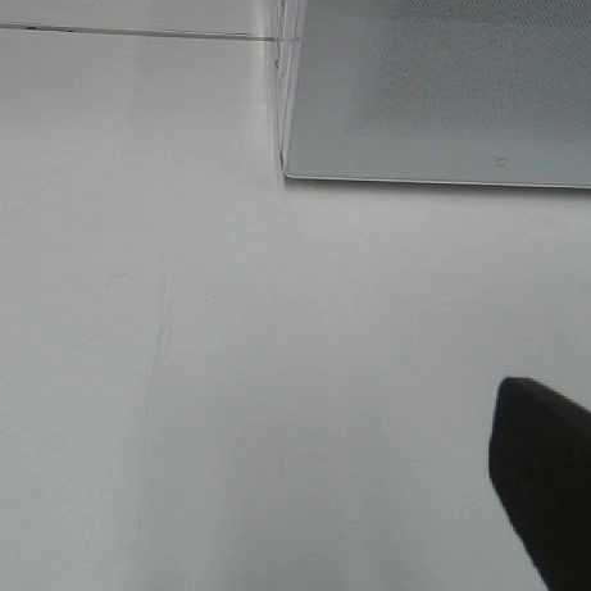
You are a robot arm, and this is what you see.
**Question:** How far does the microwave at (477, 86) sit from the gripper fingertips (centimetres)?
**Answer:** 40.5 centimeters

